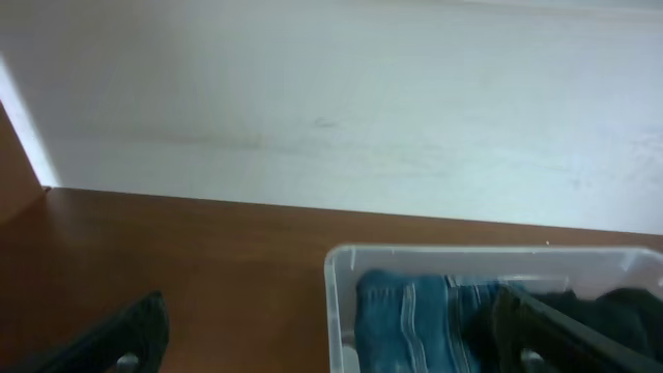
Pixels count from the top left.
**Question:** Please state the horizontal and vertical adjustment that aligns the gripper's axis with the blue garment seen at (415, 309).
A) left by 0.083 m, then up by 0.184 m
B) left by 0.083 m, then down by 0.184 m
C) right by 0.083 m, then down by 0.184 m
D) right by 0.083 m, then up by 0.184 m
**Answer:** C)

